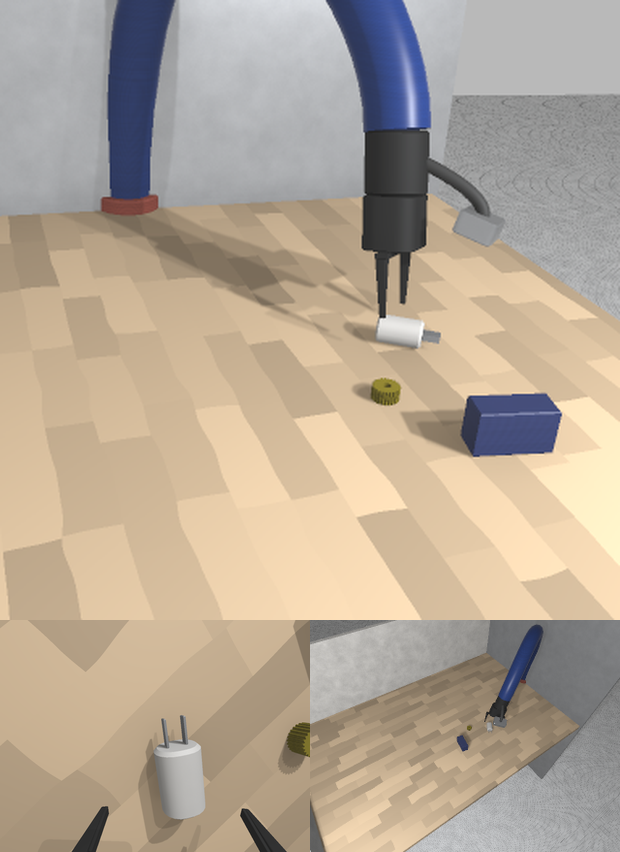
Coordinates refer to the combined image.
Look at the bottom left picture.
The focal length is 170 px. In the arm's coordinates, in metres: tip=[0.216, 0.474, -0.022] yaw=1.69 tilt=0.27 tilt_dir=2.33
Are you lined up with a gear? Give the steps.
Gear: pixel (299, 739)
Spot straight below the gripper: (171, 804)
Error right in the image ≈ 0.110 m
Error up in the image ≈ 0.034 m
Image right, in the arm's axes = (cos(yaw), sin(yaw)) = (cos(1.69), sin(1.69)) = (-0.119, 0.993)
Image up, in the arm's axes = (-sin(yaw), cos(yaw)) = (-0.993, -0.119)
Move = error right × image right + error up × image up = 0.110 × (-0.119, 0.993) + 0.034 × (-0.993, -0.119) = (-0.047, 0.105) m
Goal = tip + move = (0.216, 0.474) + (-0.047, 0.105) = (0.169, 0.579) m
Distance to move = √((-0.047)² + 0.105²) = 0.115 m
Lined up (within 0.02 m)? 0.115 ≥ 0.02, so no
